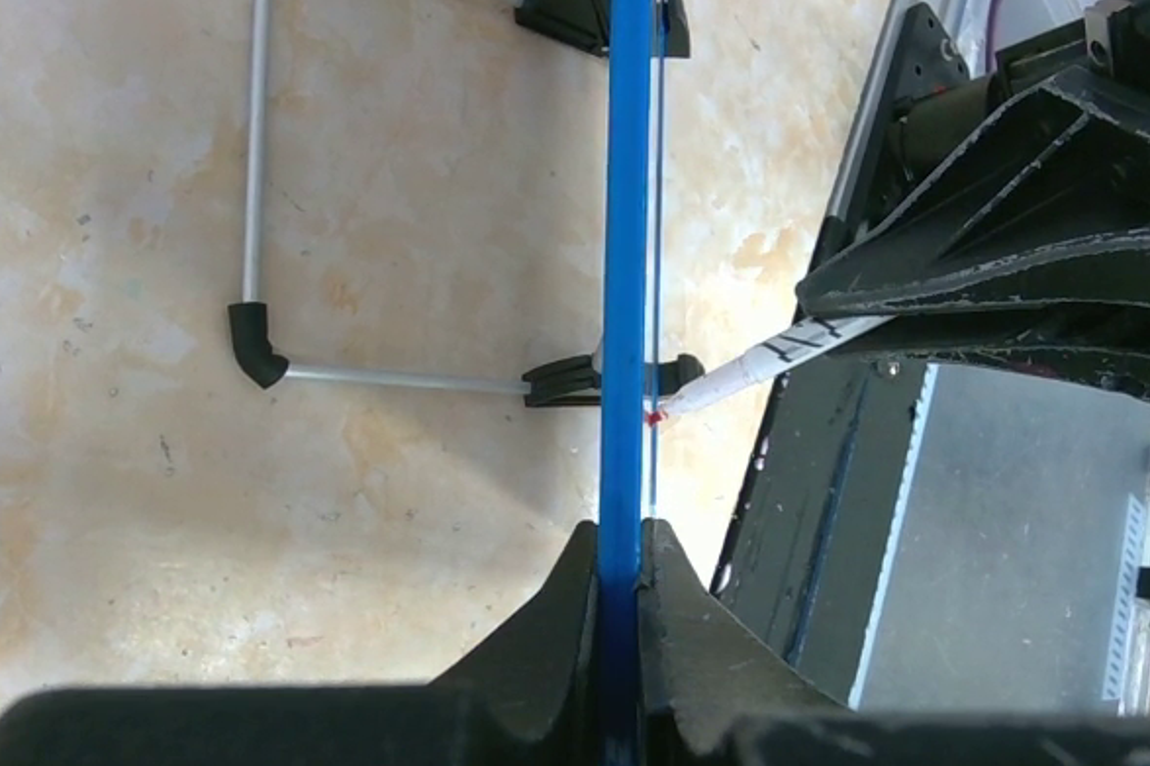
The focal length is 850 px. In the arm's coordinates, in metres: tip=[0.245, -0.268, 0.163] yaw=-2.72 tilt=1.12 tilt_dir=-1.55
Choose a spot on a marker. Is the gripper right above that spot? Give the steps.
Marker: pixel (749, 367)
Going straight down, the gripper lands at: (315, 531)
Gap right in the image ≈ 0.078 m
Gap up in the image ≈ 0.046 m
Image right, in the arm's axes = (cos(yaw), sin(yaw)) = (cos(-2.72), sin(-2.72)) = (-0.912, -0.409)
Image up, in the arm's axes = (-sin(yaw), cos(yaw)) = (0.409, -0.912)
Move = gap right × image right + gap up × image up = 0.078 × (-0.912, -0.409) + 0.046 × (0.409, -0.912) = (-0.052, -0.074) m
Target = tip + move = (0.245, -0.268) + (-0.052, -0.074) = (0.193, -0.342) m
Length of the move = √((-0.052)² + (-0.074)²) = 0.090 m
Lined up (within 0.02 m)? 0.090 ≥ 0.02, so no
